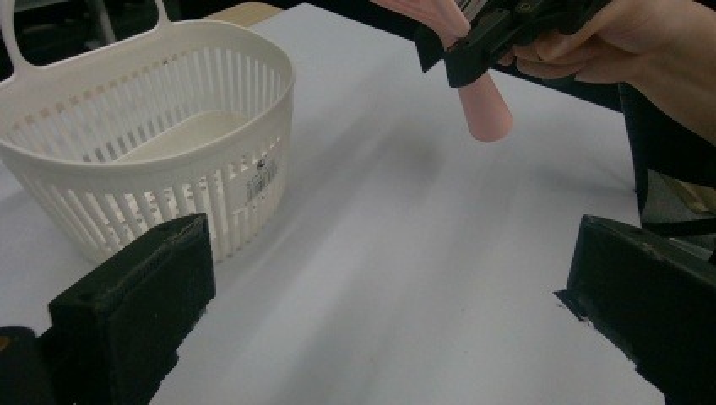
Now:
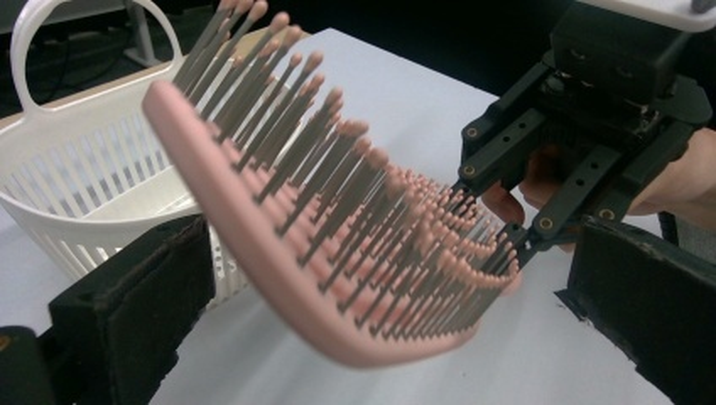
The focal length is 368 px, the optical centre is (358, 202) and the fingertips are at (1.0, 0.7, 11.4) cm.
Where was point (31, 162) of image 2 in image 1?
[25, 122]
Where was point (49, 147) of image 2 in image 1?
[42, 107]
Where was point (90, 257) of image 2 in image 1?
[98, 207]
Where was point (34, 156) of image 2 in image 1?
[27, 115]
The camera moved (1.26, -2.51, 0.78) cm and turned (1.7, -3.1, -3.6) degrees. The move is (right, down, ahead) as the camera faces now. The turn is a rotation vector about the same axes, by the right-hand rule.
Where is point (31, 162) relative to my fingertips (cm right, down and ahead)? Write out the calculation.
In image 1: (25, 122)
Lens distortion: small
Without the rotation = (25, 122) rotated by (-1.7, 3.1, 3.6) degrees = (66, 118)
Disparity in y = 118 - 162 = -44 px
Pixels from centre = 118 - 202 = -84 px
Depth = (focal length · move down - pixels from centre · move ahead) / disparity = (368 · (-2.51) - (-84) · 0.78) / (-44) = (-923.68 - (-65.52)) / (-44) = -858.16 / (-44) = 19.5 cm
Right of the camera ≈ -17.5 cm
Down from the camera ≈ -2.1 cm
From the fingertips = (right, down, depth) - fingertips = (-17.5, -2.1, 19.5) - (1.0, 0.7, 11.4) = (-18.5, -2.8, 8.1) cm
Between the fingers? no
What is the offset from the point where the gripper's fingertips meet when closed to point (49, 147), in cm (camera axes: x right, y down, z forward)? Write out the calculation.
In image 1: (42, 107)
Lens distortion: small
Without the rotation = (42, 107) rotated by (-1.7, 3.1, 3.6) degrees = (83, 104)
Disparity in y = 104 - 147 = -43 px
Pixels from centre = 104 - 202 = -98 px
Depth = (focal length · move down - pixels from centre · move ahead) / disparity = (368 · (-2.51) - (-98) · 0.78) / (-43) = (-923.68 - (-76.44)) / (-43) = -847.24 / (-43) = 19.7 cm
Right of the camera ≈ -16.7 cm
Down from the camera ≈ -3.0 cm
From the fingertips = (right, down, depth) - fingertips = (-16.7, -3.0, 19.7) - (1.0, 0.7, 11.4) = (-17.7, -3.7, 8.3) cm
Between the fingers? no
